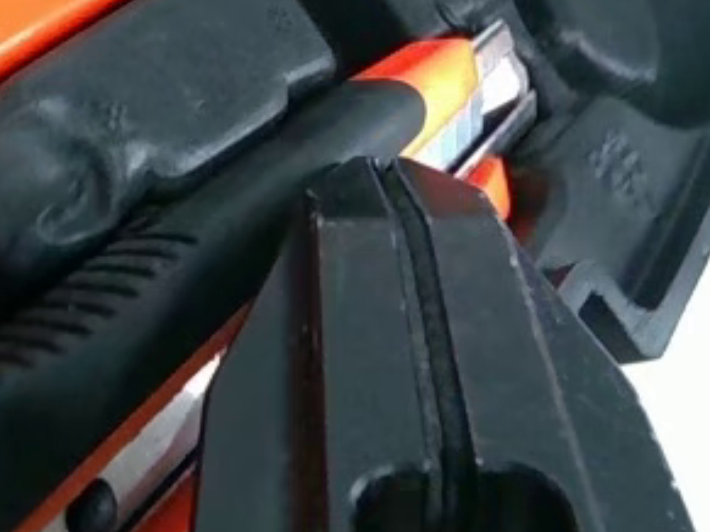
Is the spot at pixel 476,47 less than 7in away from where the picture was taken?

Yep

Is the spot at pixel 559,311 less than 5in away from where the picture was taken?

Yep

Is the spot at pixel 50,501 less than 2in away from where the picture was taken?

Nope

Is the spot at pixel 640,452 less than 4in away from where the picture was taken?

Yep

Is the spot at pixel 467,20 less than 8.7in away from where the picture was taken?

Yep

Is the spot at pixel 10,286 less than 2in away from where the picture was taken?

Nope

